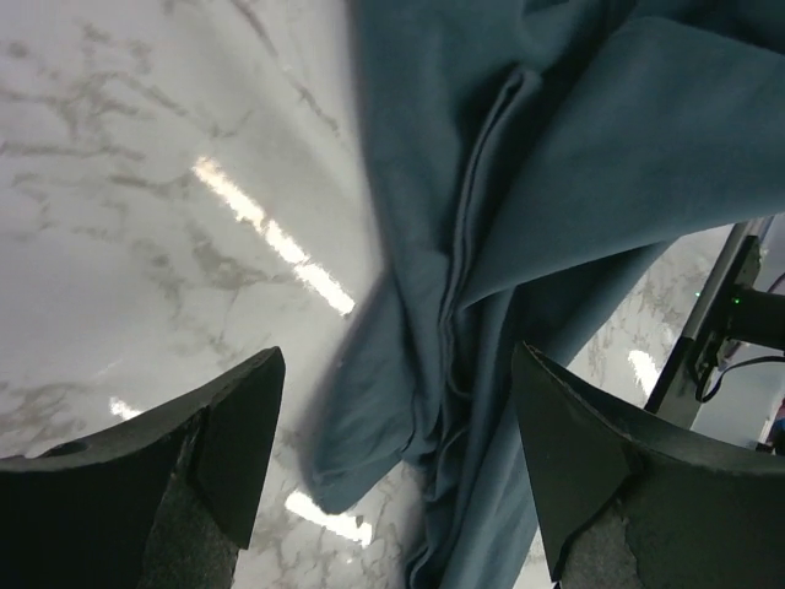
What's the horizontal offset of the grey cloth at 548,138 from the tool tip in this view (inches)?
Right by 2.8 inches

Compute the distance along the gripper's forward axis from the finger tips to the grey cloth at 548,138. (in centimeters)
11.9 centimeters

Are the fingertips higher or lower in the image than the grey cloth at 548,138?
Lower

